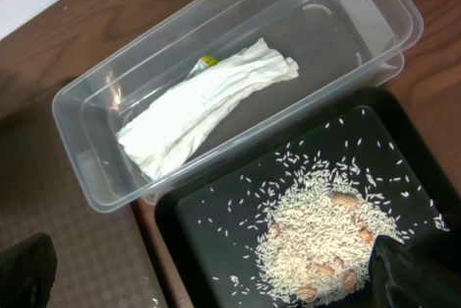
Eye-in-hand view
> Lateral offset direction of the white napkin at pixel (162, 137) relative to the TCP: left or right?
Left, judging by the image.
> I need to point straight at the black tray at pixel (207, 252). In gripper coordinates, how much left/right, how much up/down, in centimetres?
The gripper should go 0.2 cm left and 19.1 cm down.
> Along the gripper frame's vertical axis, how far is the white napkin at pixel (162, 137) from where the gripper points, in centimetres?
Shift 6.5 cm down.
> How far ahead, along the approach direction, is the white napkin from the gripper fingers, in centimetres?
I'd say 25.0 cm.
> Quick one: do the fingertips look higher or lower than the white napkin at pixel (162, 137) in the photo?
In the photo, the fingertips appear lower than the white napkin at pixel (162, 137).
